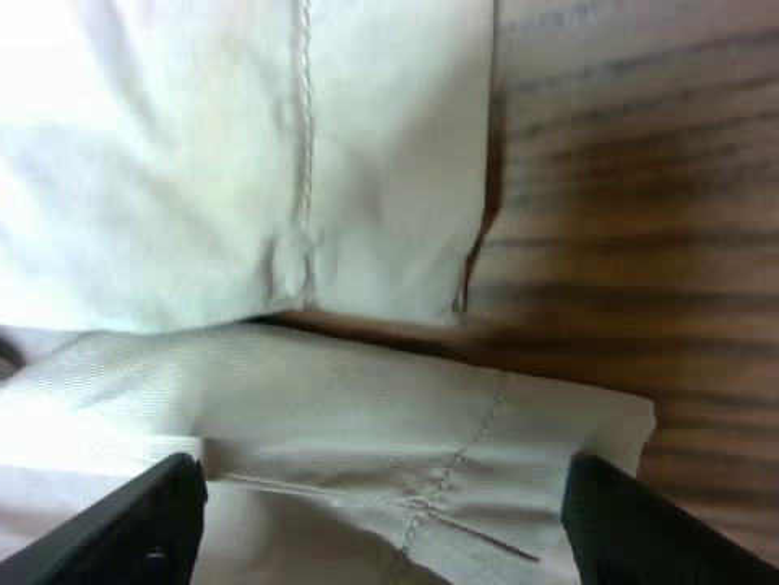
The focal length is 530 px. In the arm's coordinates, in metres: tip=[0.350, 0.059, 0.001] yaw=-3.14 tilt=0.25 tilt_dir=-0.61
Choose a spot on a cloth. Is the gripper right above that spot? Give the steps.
Cloth: pixel (164, 164)
Where the gripper would land: (394, 452)
Error right in the picture ≈ -0.047 m
Error up in the picture ≈ 0.054 m
Picture right, in the arm's axes = (cos(yaw), sin(yaw)) = (cos(-3.14), sin(-3.14)) = (-1.000, -0.002)
Picture up, in the arm's axes = (-sin(yaw), cos(yaw)) = (0.002, -1.000)
Move = error right × picture right + error up × picture up = -0.047 × (-1.000, -0.002) + 0.054 × (0.002, -1.000) = (0.047, -0.054) m
New position = tip + move = (0.350, 0.059) + (0.047, -0.054) = (0.397, 0.005) m
Distance to move = √(0.047² + (-0.054)²) = 0.072 m
Lined up (within 0.02 m)? 0.072 ≥ 0.02, so no
